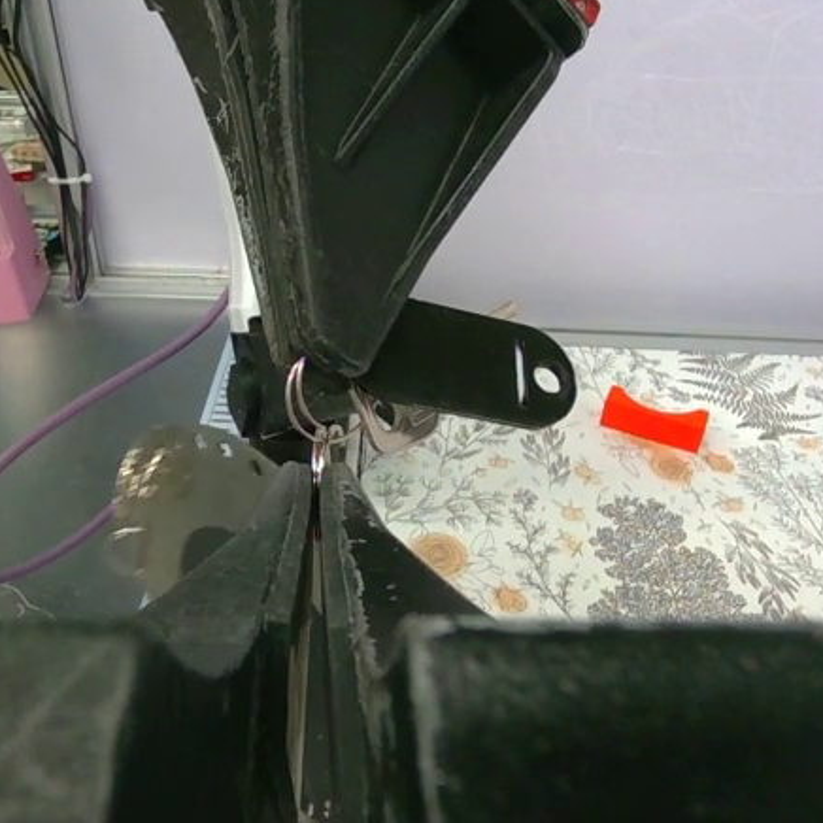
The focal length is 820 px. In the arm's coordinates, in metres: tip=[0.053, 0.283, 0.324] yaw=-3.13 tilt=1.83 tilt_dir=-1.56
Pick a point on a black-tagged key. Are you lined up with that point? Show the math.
Black-tagged key: pixel (476, 372)
Going straight down, the gripper lands: below the image
Error right in the image ≈ 0.031 m
Error up in the image ≈ 0.018 m
Image right, in the arm's axes = (cos(yaw), sin(yaw)) = (cos(-3.13), sin(-3.13)) = (-1.000, -0.012)
Image up, in the arm's axes = (-sin(yaw), cos(yaw)) = (0.012, -1.000)
Move = error right · image right + error up · image up = 0.031 · (-1.000, -0.012) + 0.018 · (0.012, -1.000) = (-0.031, -0.018) m
Target = tip + move = (0.053, 0.283) + (-0.031, -0.018) = (0.022, 0.265) m
Distance to move = √((-0.031)² + (-0.018)²) = 0.036 m
Lined up (within 0.02 m)? 0.036 ≥ 0.02, so no
